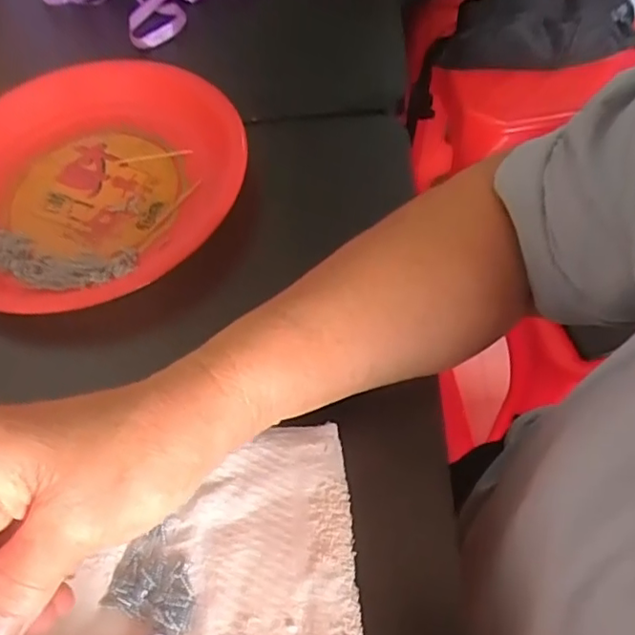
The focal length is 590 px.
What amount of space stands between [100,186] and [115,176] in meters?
0.013

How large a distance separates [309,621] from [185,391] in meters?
0.128

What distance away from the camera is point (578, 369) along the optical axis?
0.612m

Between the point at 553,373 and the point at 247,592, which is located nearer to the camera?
the point at 247,592

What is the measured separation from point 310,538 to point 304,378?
0.286 feet

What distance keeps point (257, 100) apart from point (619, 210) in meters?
0.504

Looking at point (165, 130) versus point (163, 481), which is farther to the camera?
point (165, 130)

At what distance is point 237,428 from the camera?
0.236 m

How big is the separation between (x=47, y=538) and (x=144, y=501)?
32 mm

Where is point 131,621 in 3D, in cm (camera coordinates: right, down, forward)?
(-9.1, 14.8, 27.4)

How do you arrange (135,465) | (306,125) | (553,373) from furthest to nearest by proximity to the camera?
(553,373) → (306,125) → (135,465)

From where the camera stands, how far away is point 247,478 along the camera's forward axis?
30.6cm

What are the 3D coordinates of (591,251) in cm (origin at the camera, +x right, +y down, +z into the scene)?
(12.5, -2.9, 27.1)

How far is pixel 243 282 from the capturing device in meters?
0.586

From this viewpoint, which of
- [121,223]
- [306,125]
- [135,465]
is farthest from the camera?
[306,125]

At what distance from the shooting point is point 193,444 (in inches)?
8.54

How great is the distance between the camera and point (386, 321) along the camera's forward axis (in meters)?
0.280

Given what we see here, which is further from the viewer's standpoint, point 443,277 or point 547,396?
point 547,396

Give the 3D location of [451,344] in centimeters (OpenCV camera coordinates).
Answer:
(7.0, 1.5, 30.8)

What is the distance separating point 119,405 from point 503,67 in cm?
85.6

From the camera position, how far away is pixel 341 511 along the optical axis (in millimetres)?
292

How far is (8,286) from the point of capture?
395 millimetres

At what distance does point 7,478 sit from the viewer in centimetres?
18.6
